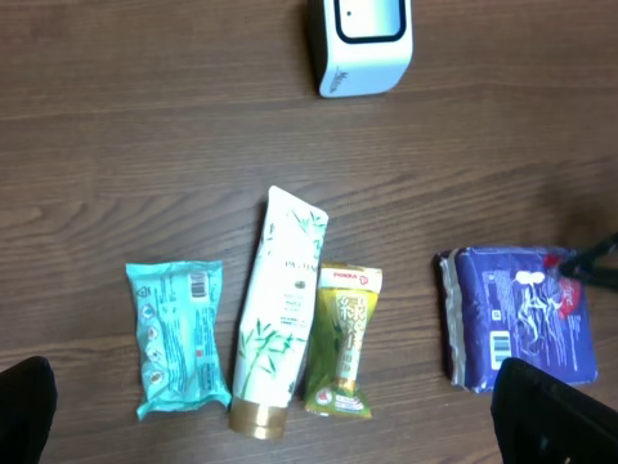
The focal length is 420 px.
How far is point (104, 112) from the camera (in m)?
0.409
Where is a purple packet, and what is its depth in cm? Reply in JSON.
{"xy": [515, 304], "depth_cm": 36.8}
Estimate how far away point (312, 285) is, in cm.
37.3
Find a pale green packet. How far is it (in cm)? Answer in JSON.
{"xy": [178, 288], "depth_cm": 36.6}
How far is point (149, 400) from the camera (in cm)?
34.4
